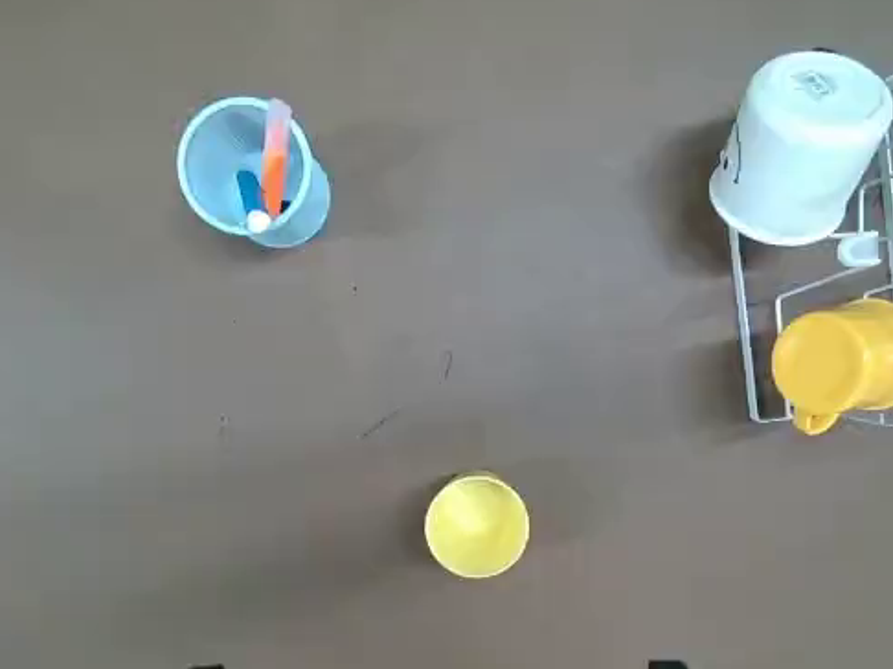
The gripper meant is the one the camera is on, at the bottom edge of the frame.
the yellow IKEA cup at pixel (855, 357) lateral displacement from the jaws: Right by 231 mm.
Tool tip up/down in camera frame to the yellow IKEA cup at pixel (855, 357): Up.
the yellow IKEA cup at pixel (855, 357) approach depth from the jaw tips: 281 mm.
